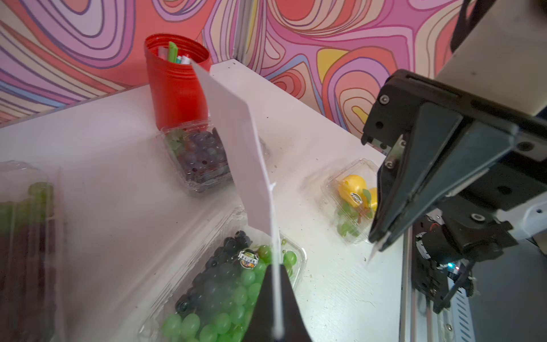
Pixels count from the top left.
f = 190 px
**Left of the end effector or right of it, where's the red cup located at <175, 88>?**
left

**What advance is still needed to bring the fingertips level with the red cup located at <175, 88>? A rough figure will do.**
~0.29 metres

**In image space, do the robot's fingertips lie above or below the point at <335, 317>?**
above

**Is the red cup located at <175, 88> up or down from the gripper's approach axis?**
up

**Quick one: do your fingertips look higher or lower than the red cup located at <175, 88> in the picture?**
lower

